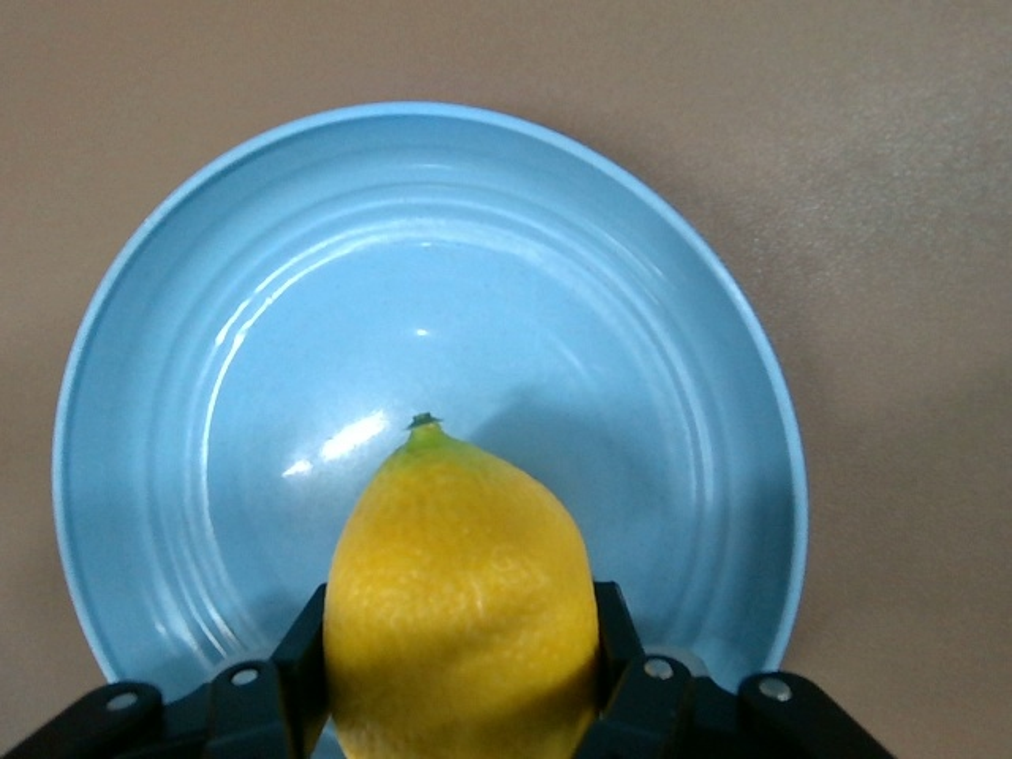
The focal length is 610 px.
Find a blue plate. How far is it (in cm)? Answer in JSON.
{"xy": [239, 366], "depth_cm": 17.8}
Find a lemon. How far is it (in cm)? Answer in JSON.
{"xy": [462, 595], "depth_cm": 11.3}
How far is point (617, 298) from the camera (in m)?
0.151
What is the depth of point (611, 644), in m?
0.124
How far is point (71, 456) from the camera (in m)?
0.171
